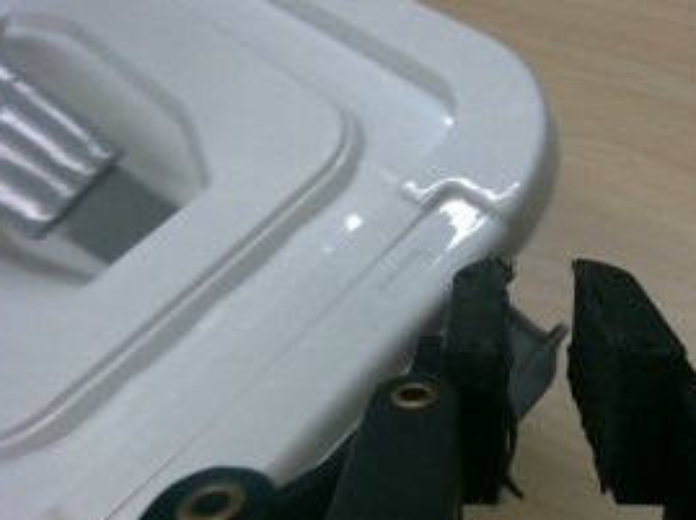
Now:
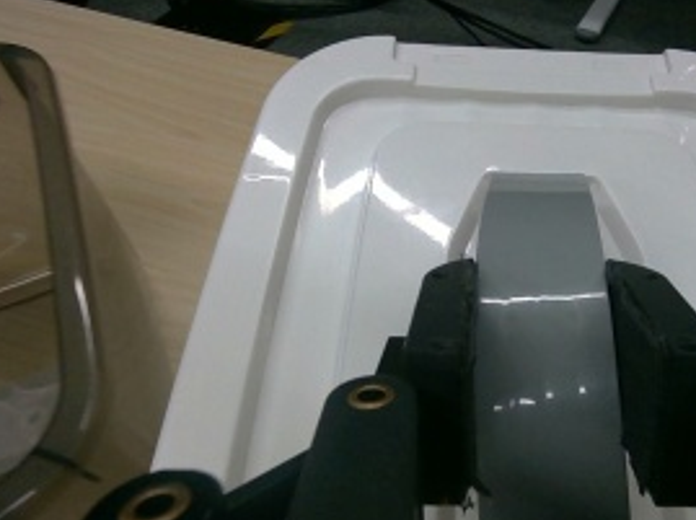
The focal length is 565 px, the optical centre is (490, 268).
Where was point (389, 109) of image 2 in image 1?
out of view
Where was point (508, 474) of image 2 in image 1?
moved
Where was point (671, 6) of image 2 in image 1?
out of view
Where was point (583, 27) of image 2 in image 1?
out of view
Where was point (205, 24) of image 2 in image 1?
out of view
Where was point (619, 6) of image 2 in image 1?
out of view
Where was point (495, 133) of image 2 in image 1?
out of view
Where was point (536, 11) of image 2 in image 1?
out of view
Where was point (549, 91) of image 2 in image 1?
out of view
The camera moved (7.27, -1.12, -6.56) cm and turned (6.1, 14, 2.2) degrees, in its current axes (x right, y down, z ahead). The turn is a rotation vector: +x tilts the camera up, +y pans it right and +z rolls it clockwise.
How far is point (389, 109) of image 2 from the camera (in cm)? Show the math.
Match in image 1: out of view, so can't triangulate
Estimated depth ≈ 18.2 cm
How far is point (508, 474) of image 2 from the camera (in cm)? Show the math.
Match in image 1: it moved, so can't triangulate
Estimated depth ≈ 8.2 cm
